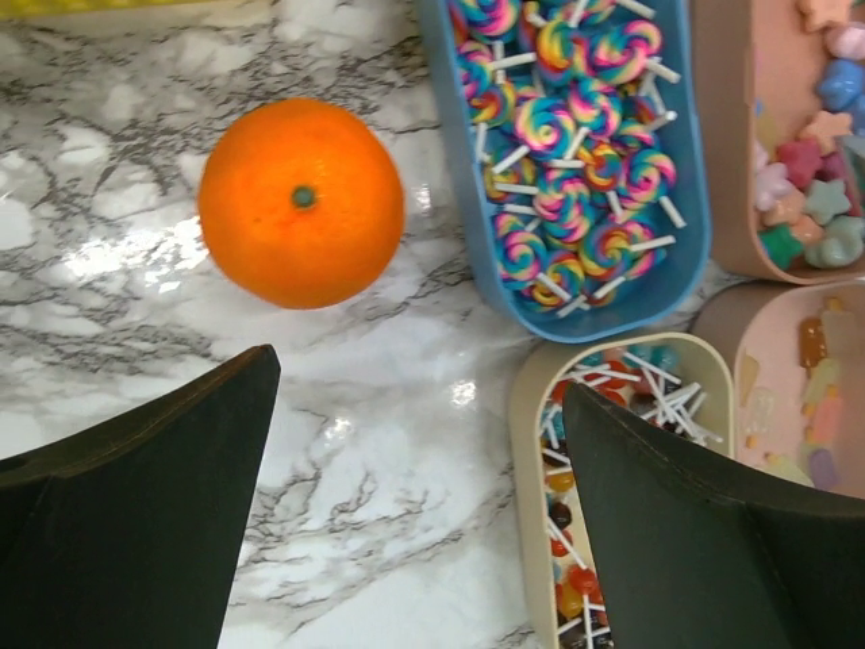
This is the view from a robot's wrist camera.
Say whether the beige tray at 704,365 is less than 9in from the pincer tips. Yes
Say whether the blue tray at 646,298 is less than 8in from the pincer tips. Yes
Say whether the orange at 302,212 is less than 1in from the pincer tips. No
